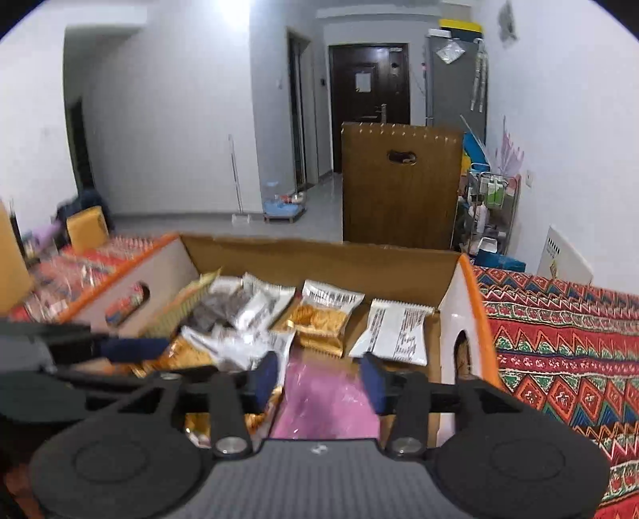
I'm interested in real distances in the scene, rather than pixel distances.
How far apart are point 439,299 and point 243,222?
8.661 ft

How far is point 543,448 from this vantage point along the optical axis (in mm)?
44

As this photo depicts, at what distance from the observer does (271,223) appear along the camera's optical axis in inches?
102.73

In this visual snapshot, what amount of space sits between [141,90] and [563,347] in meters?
3.703

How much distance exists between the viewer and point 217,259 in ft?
1.086

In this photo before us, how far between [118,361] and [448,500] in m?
0.193

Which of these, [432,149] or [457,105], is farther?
[457,105]

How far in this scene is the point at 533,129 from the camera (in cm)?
107.8

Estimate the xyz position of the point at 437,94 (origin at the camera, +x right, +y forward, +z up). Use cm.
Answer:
(101.2, 204.9, 169.4)

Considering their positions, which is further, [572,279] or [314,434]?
[572,279]

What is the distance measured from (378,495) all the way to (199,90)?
3.029 meters

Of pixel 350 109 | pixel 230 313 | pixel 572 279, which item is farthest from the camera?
pixel 350 109

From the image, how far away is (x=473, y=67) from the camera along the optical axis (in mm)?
1778

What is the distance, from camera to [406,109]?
3604mm

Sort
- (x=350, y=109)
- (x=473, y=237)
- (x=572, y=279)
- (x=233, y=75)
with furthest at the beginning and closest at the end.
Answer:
(x=350, y=109)
(x=233, y=75)
(x=473, y=237)
(x=572, y=279)

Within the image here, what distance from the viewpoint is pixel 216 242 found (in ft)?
1.053

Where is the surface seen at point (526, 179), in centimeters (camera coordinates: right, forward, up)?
(111.2, 124.5, 58.8)

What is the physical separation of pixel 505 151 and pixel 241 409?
2.191 meters

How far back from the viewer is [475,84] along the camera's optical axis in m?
1.862

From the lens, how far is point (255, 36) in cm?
185.7

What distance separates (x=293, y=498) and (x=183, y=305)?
238 mm

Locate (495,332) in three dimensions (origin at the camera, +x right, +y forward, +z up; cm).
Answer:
(17.4, 25.8, -4.4)

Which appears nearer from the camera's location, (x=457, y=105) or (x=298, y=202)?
(x=457, y=105)
